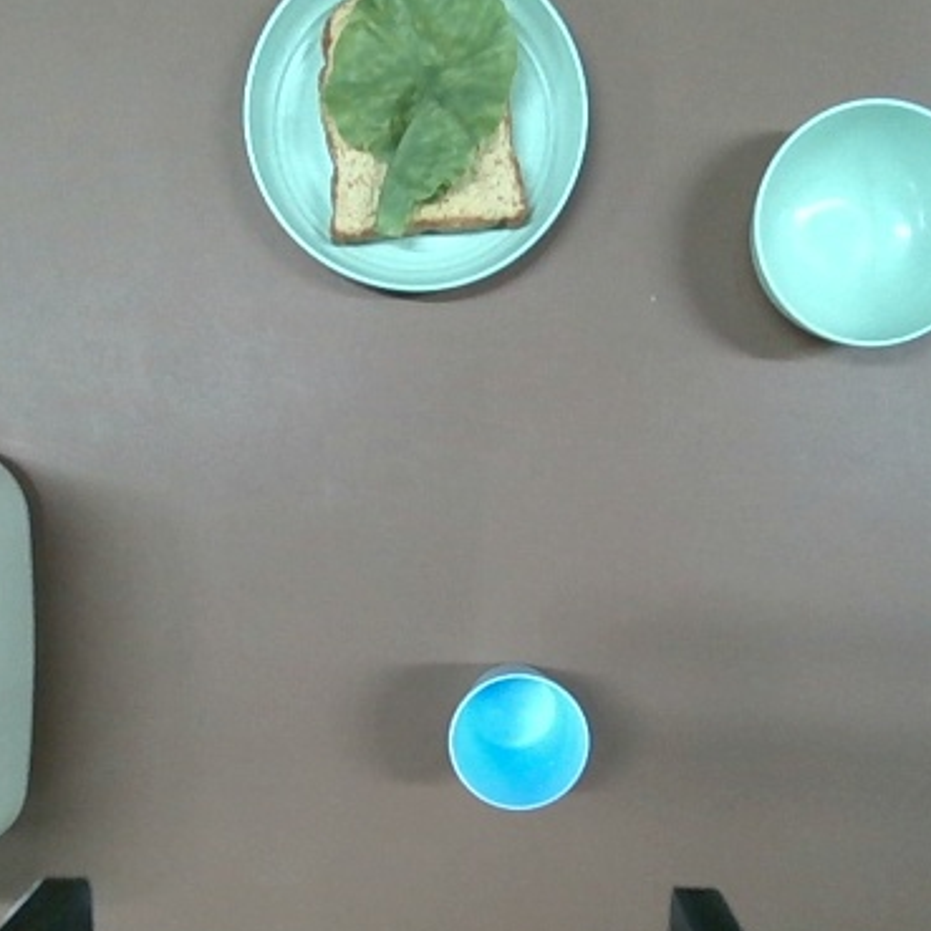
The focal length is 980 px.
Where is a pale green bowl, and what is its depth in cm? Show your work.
Position in the image: (876, 213)
Edge pixels: (874, 99), (874, 344)
Span in pixels = 344 − 99 = 245 px
Real span ≈ 13.6 cm
Depth = focal length × real span / span in pixels = 980 × 13.6 / 245 = 54.4 cm
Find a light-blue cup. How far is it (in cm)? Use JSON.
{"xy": [518, 735], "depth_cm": 60.9}
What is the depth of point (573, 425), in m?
0.60
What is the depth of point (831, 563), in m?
0.61
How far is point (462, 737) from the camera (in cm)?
58.8
